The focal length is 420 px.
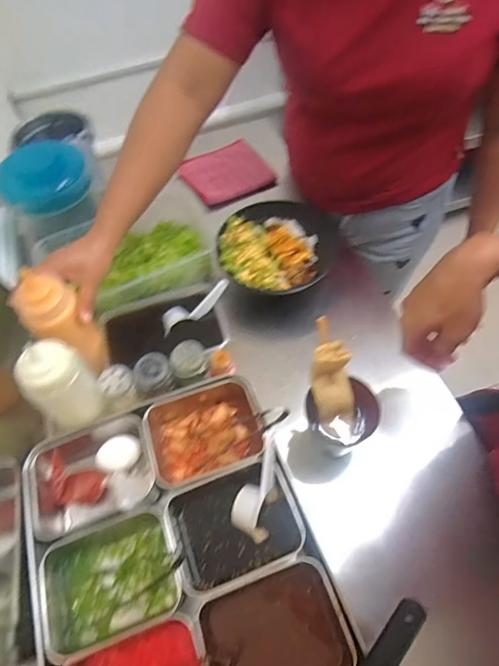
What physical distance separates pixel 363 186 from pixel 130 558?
2.046 feet

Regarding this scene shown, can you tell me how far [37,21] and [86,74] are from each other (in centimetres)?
18.4

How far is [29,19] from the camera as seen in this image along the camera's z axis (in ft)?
3.806

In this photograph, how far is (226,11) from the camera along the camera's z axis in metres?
0.538

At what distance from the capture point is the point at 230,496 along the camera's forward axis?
501mm

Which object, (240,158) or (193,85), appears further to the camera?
(240,158)

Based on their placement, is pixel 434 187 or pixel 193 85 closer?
pixel 193 85

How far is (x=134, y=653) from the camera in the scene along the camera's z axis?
0.433 meters

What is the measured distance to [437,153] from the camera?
0.639m

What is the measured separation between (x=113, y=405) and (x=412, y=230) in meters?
0.619

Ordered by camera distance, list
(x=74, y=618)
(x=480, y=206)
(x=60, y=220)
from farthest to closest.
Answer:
(x=480, y=206) > (x=60, y=220) > (x=74, y=618)

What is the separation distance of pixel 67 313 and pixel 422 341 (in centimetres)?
40.9

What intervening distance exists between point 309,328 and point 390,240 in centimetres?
26.5

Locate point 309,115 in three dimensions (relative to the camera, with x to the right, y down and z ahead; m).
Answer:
(0.089, -0.322, 0.615)

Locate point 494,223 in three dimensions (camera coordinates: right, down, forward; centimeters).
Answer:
(46.7, -20.9, 79.5)

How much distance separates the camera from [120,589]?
0.462 m

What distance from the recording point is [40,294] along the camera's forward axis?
470 mm

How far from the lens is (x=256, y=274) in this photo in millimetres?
601

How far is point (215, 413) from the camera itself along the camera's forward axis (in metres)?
0.552

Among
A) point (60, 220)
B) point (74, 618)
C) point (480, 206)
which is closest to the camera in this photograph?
point (74, 618)

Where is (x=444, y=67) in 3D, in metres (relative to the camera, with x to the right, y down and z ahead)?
(0.235, -0.320, 0.501)

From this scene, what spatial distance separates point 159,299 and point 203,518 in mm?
312

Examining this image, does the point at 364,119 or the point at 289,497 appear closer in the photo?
the point at 289,497
